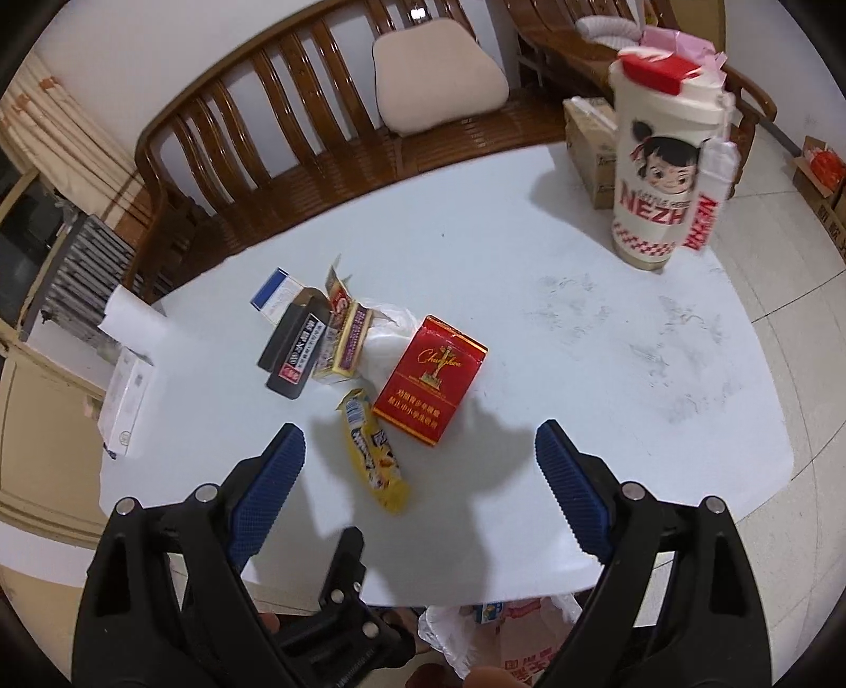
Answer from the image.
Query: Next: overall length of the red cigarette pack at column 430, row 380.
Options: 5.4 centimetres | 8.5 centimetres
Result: 8.5 centimetres
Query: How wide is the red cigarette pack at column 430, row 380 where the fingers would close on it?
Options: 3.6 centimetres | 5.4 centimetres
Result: 5.4 centimetres
